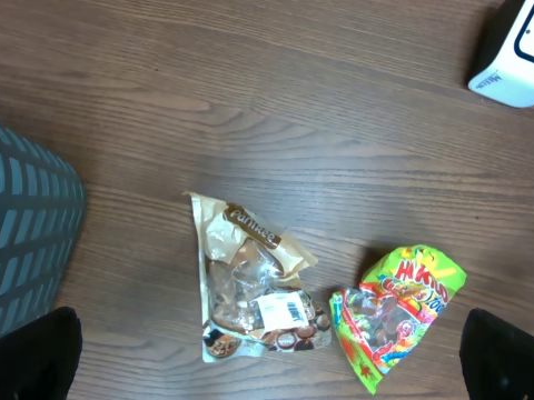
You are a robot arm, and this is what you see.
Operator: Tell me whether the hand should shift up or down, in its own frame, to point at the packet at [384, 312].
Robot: down
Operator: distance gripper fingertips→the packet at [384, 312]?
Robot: ~34 centimetres
